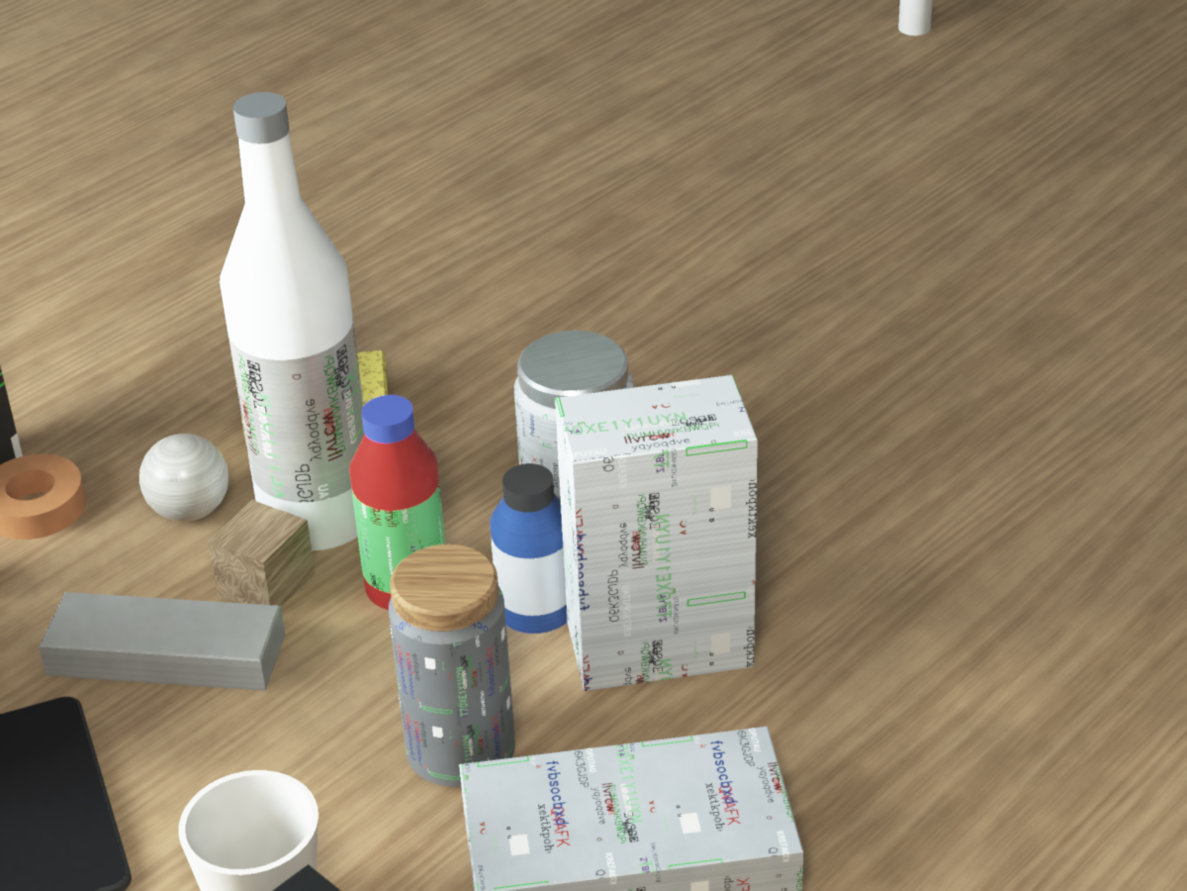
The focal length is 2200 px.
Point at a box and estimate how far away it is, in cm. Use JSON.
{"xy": [658, 531], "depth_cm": 123.2}
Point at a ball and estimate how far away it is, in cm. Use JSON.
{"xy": [184, 477], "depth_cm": 139.7}
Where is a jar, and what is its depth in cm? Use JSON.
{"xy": [451, 661], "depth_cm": 117.4}
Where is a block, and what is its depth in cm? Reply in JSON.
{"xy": [261, 555], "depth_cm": 133.7}
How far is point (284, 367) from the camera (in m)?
1.319
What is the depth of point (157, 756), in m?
1.267
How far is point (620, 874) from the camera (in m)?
1.138
